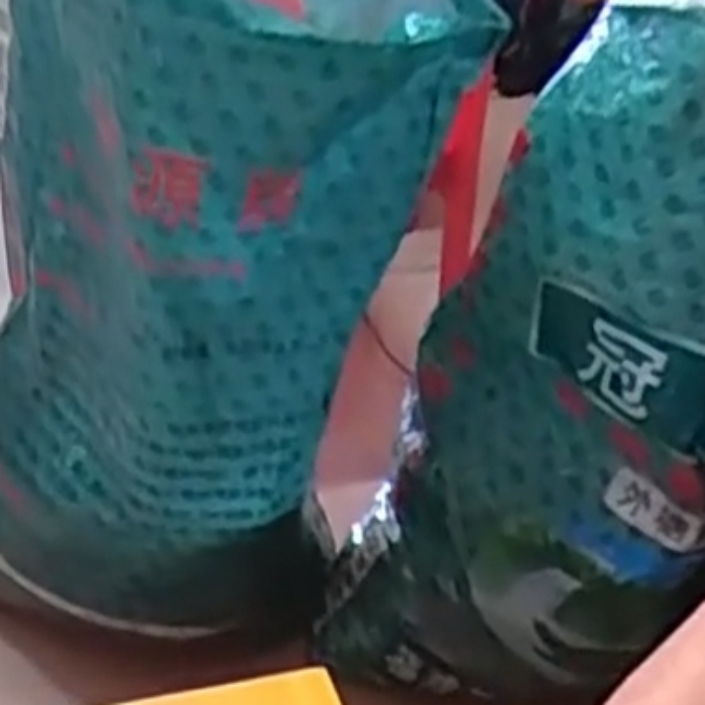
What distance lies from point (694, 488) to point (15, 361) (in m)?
0.510

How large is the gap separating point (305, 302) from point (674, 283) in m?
0.235

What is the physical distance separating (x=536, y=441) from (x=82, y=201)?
0.377 m

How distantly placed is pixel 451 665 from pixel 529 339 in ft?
0.961

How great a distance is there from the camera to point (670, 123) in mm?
831

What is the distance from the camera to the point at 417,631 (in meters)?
1.046

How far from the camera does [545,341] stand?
2.996 ft

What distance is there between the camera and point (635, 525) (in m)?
0.907

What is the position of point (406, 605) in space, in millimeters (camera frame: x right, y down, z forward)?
(44, 209, 1048)

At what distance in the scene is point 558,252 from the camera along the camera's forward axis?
0.868m

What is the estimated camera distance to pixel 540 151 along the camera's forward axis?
0.876m

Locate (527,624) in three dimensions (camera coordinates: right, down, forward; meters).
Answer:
(0.130, 0.204, 0.960)

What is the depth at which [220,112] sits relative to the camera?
75.2cm

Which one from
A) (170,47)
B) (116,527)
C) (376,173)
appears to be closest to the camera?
(170,47)

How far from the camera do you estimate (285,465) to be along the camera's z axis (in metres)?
0.924

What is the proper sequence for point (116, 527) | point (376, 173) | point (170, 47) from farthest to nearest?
point (116, 527) → point (376, 173) → point (170, 47)

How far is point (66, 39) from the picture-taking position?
833 millimetres

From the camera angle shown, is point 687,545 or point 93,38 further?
point 687,545

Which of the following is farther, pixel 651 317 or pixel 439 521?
pixel 439 521

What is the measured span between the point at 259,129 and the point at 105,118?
0.353 ft

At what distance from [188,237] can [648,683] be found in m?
0.459

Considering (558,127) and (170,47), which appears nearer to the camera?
(170,47)

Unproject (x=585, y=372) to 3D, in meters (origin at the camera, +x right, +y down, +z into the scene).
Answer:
(0.158, 0.015, 0.895)
